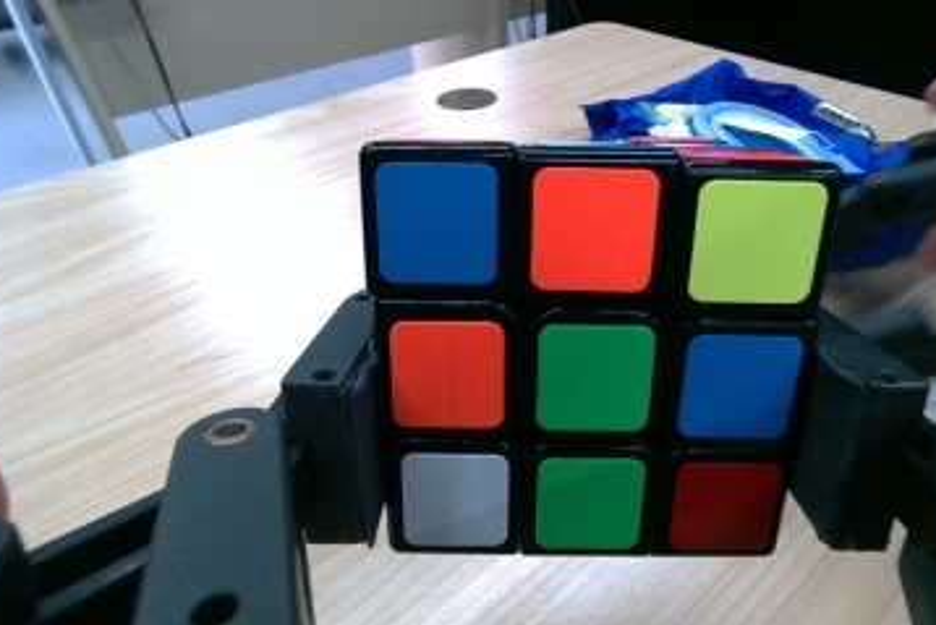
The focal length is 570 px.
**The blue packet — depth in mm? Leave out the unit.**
331

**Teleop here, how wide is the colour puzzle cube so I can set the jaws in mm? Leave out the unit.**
63

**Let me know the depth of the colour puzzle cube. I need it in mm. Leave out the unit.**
79

